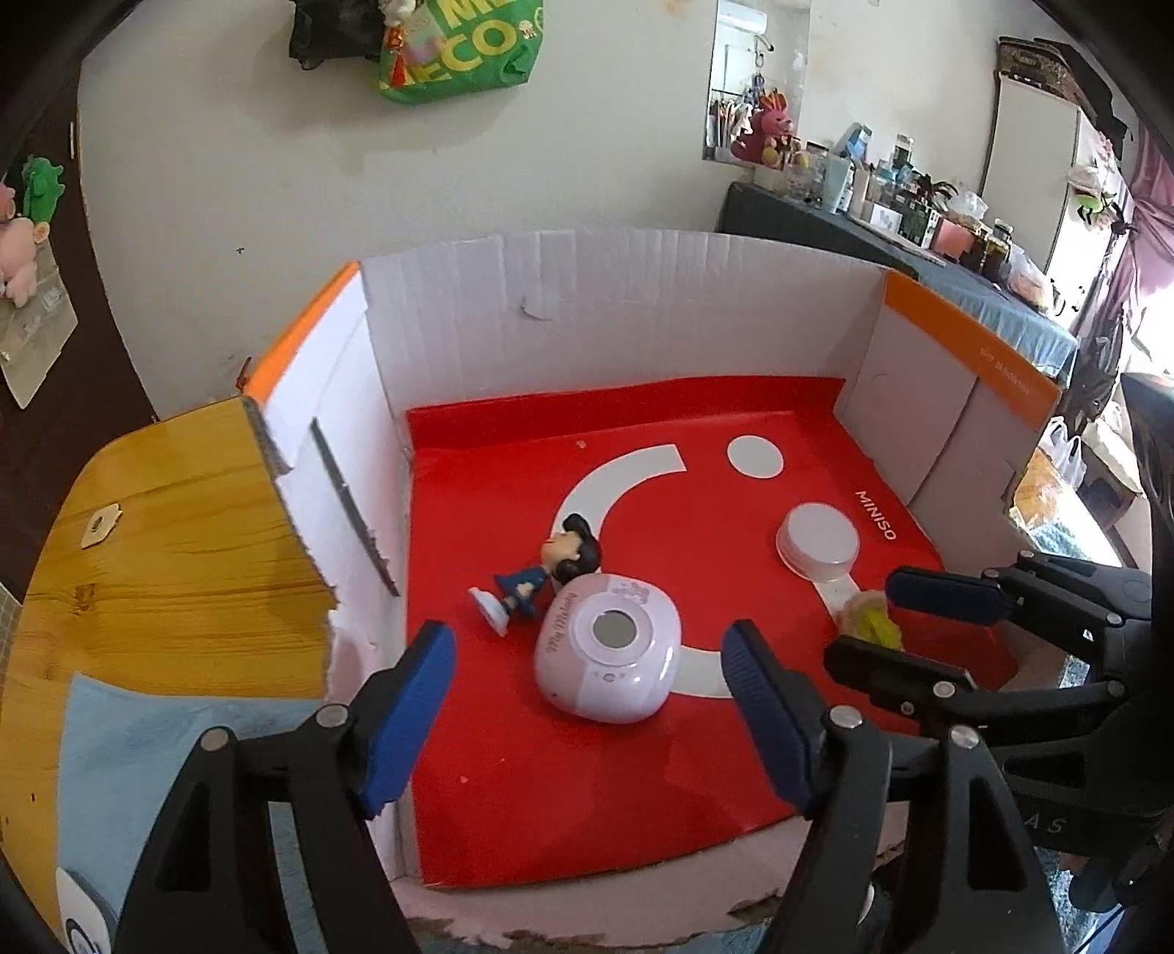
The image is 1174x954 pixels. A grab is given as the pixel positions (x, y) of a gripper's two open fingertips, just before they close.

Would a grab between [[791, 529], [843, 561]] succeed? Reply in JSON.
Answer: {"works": false, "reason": "too_narrow"}

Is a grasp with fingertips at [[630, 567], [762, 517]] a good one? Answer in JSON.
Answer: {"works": false, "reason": "misses"}

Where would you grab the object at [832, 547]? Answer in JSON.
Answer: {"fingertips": [[762, 512], [871, 578]]}

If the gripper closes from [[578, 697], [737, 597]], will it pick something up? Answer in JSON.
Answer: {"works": false, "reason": "finger_hits_object"}

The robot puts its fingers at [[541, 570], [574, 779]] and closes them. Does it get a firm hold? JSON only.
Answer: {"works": false, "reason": "blocked"}

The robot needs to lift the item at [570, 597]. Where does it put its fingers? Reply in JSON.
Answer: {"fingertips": [[513, 641], [704, 669]]}

